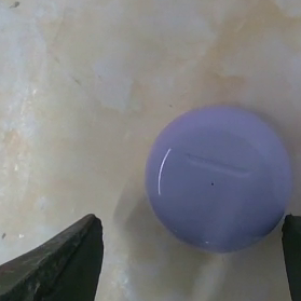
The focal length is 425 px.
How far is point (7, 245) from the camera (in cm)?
17.0
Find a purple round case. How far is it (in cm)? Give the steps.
Location: (217, 177)
Edges: (219, 106), (219, 252)
Size in pixels = 252 - 106 = 146 px
Physical size ≈ 5.0 cm
Distance from the camera = focal length · physical size / size in pixels = 425 · 5.0 / 146 = 14.6 cm
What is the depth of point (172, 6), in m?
0.152
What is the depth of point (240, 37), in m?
0.150
